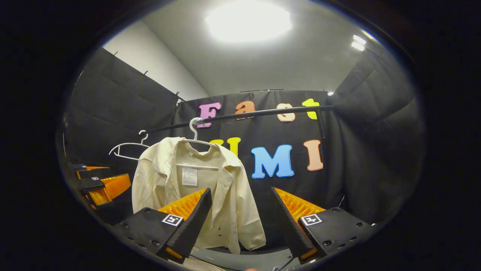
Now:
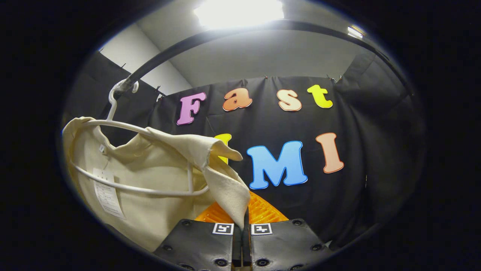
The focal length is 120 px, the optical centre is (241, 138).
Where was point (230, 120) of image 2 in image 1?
[240, 126]
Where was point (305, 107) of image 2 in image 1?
[298, 118]
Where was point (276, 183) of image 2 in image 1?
[270, 175]
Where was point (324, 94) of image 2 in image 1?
[316, 107]
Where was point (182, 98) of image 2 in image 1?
[201, 106]
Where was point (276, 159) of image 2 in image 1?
[272, 157]
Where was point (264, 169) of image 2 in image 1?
[262, 164]
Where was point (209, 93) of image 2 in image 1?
[223, 103]
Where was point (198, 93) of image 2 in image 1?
[214, 102]
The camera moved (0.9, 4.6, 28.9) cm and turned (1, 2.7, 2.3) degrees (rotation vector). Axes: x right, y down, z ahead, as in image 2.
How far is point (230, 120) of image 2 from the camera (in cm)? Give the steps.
In image 1: (240, 126)
Lens distortion: small
With the camera's turn undone = (240, 126) rotated by (-1, -2.7, -2.3) degrees = (234, 128)
Shift in y = 128 − 120 = 8 px, too small to triangulate
Estimated depth ≈ 83.9 cm
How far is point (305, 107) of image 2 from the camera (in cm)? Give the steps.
In image 1: (298, 118)
Lens distortion: too large to triangulate
Estimated depth ≈ 74.7 cm
